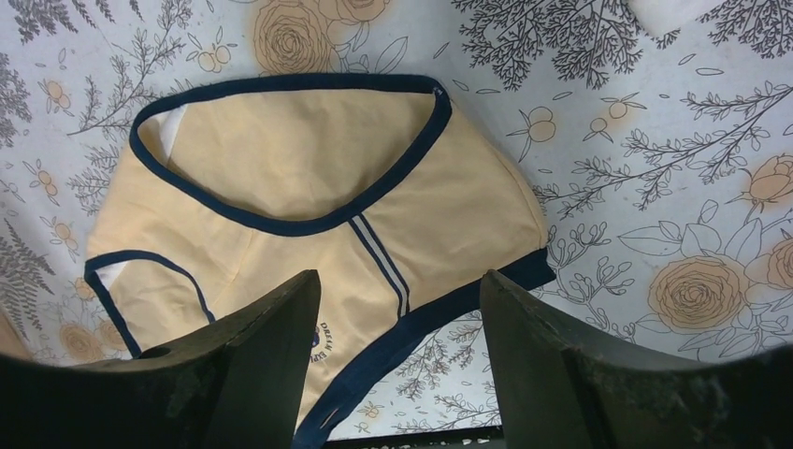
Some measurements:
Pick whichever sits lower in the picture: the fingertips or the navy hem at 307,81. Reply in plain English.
The fingertips are lower in the picture.
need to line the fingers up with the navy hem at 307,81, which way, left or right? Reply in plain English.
left
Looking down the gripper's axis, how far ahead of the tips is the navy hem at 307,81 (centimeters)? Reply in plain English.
9.4 centimetres ahead.
